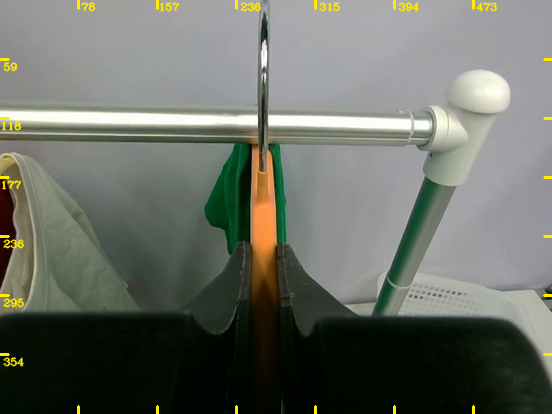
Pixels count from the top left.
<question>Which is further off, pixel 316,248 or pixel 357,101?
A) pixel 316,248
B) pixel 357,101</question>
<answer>A</answer>
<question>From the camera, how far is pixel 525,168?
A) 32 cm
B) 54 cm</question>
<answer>B</answer>
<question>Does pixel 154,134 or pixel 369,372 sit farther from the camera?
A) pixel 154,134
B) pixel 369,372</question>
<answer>A</answer>
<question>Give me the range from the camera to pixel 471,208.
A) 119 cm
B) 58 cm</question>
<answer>B</answer>
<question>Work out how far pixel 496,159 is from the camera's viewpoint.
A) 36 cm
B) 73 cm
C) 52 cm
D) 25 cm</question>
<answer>C</answer>
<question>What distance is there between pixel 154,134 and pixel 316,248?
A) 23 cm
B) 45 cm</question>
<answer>B</answer>
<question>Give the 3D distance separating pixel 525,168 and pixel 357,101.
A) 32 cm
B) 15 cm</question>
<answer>A</answer>
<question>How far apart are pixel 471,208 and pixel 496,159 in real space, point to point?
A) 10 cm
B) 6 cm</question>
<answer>A</answer>
